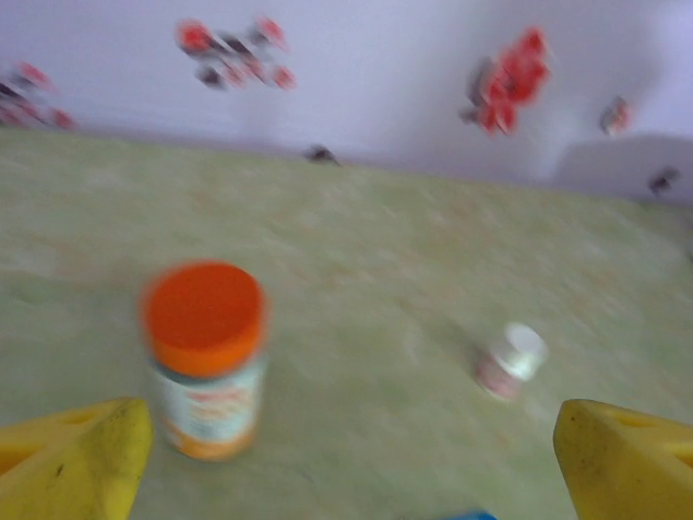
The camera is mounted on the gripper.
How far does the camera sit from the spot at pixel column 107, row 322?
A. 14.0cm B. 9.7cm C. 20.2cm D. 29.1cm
D. 29.1cm
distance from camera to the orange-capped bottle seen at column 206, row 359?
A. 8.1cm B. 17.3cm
B. 17.3cm
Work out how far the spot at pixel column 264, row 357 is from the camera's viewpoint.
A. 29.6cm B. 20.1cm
A. 29.6cm
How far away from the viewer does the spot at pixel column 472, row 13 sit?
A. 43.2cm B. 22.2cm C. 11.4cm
A. 43.2cm
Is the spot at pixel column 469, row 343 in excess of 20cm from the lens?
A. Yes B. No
A. Yes
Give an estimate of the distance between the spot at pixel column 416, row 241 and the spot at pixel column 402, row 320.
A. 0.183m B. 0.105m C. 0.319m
B. 0.105m
